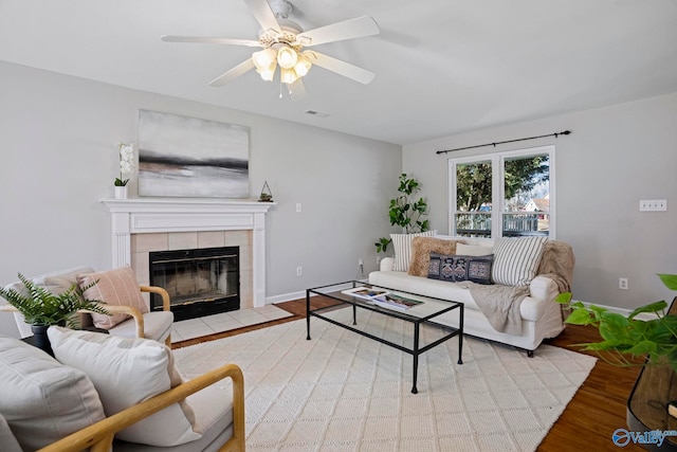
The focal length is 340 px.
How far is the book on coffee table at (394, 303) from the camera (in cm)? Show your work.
Edges: (372, 301), (424, 302)
True span ≈ 41.4 cm
Apparent span = √((424 − 372)² + (302 − 301)²) = 52 px
Depth = focal length × true span / apparent span = 340 × 41.4 / 52 = 270.7 cm
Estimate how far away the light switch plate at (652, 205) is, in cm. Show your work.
Edges: (638, 205), (667, 205)
True span ≈ 30.0 cm
Apparent span = 667 − 638 = 29 px
Depth = focal length × true span / apparent span = 340 × 30.0 / 29 = 351.7 cm
